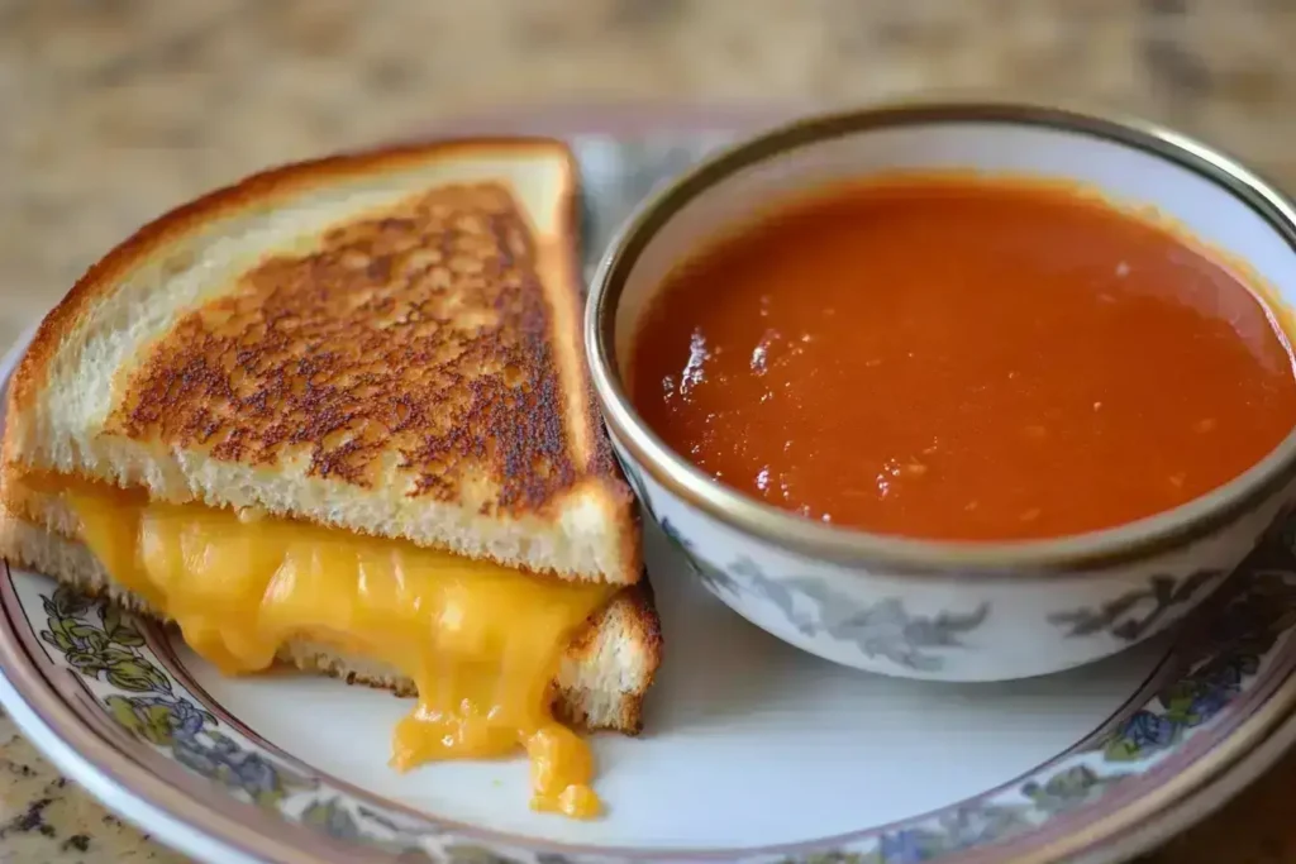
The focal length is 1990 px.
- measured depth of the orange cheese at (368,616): 34 centimeters
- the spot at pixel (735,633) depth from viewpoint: 35 centimeters
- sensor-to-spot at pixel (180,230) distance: 40 centimeters
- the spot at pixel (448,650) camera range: 34 centimeters
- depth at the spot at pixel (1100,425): 32 centimeters
